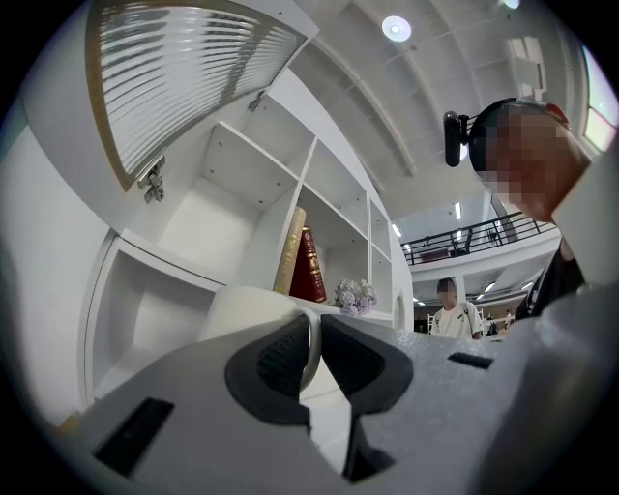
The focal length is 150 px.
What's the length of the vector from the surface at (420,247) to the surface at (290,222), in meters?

~4.739 m

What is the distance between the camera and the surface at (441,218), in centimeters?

~401.0 cm

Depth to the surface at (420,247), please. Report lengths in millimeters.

~3751 mm

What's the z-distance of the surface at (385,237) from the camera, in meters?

~0.851 m

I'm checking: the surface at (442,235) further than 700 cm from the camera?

No

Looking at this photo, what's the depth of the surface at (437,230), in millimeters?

~4218 mm

